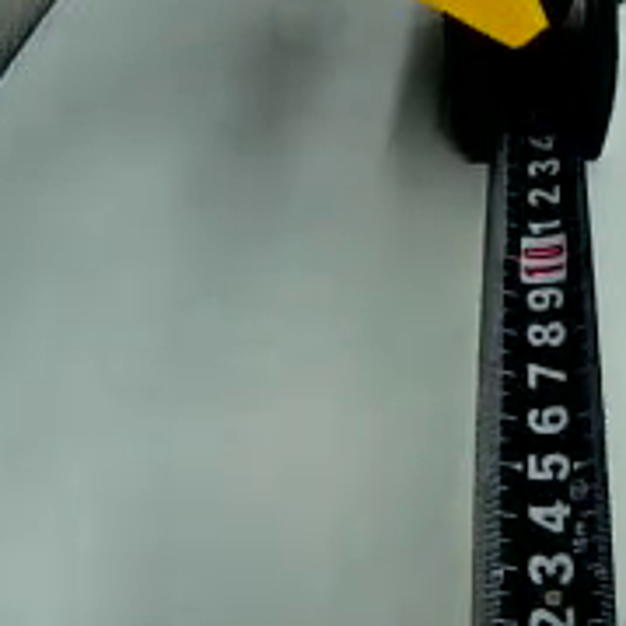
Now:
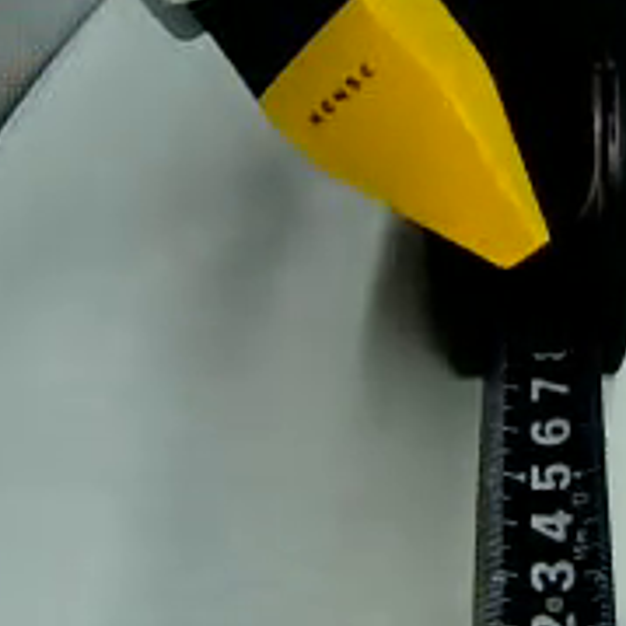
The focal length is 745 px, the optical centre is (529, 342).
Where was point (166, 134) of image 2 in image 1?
[191, 28]
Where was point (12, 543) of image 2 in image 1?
[60, 362]
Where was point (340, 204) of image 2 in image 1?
[358, 67]
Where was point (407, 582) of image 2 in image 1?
[432, 341]
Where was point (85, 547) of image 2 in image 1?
[133, 351]
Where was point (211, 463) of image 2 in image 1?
[252, 268]
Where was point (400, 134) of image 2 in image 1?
out of view
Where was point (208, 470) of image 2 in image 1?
[249, 274]
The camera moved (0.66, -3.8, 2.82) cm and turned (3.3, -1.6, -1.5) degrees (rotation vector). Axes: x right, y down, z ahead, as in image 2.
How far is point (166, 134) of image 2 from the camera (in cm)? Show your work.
Match in image 1: (191, 28)
Lens distortion: too large to triangulate
Depth ≈ 23.6 cm
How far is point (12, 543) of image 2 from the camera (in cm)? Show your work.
Match in image 1: (60, 362)
Lens distortion: too large to triangulate
Depth ≈ 14.9 cm
